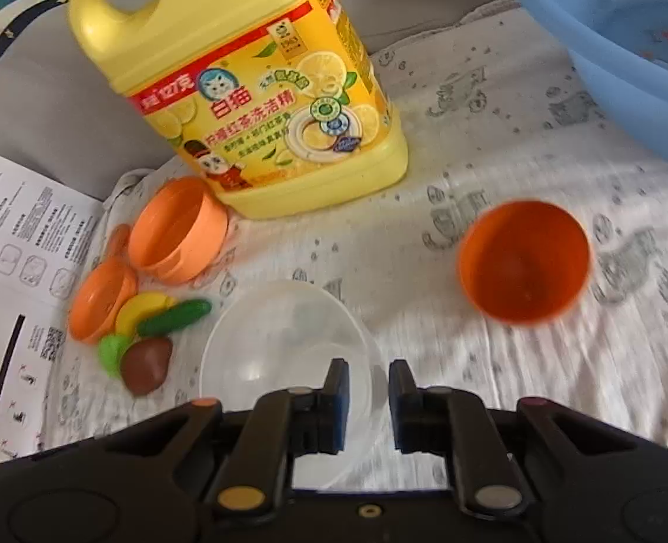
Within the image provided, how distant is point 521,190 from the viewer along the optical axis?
0.242 m

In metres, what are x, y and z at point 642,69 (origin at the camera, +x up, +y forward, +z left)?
(0.086, 0.135, -0.128)

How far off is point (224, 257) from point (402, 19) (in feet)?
0.808

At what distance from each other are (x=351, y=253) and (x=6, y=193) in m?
0.549

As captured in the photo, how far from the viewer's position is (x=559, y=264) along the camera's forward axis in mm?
199

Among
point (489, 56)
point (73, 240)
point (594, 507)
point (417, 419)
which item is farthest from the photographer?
point (73, 240)

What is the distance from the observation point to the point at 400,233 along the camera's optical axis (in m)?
0.270

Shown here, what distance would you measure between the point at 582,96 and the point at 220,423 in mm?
303

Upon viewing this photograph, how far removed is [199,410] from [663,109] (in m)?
0.229

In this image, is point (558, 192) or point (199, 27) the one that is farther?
point (558, 192)

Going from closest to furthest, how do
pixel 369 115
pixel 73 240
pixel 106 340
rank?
1. pixel 369 115
2. pixel 106 340
3. pixel 73 240

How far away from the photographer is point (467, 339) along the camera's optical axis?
220mm

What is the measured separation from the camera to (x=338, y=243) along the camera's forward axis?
0.945ft

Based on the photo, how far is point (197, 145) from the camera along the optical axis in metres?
0.271

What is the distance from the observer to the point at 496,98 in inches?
11.26

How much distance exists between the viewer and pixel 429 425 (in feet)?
0.318

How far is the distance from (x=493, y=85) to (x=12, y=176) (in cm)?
64.6

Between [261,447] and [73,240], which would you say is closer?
[261,447]

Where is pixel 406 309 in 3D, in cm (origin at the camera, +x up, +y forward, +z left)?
(-2.2, 24.5, -4.1)

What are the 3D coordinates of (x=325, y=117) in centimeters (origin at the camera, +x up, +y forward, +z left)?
(9.0, 24.5, 0.6)

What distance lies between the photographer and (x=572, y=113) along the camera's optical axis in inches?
9.98

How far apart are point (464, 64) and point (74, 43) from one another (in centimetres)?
39.7

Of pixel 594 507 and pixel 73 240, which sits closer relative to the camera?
pixel 594 507
